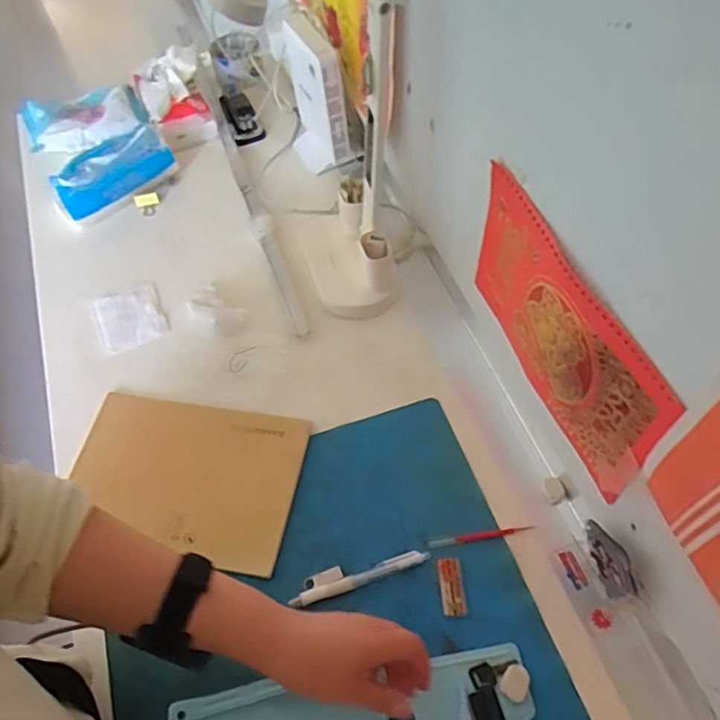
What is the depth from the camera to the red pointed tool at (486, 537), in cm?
58.3
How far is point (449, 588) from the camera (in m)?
0.559
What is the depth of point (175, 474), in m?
0.631
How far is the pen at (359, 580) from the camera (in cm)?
57.4
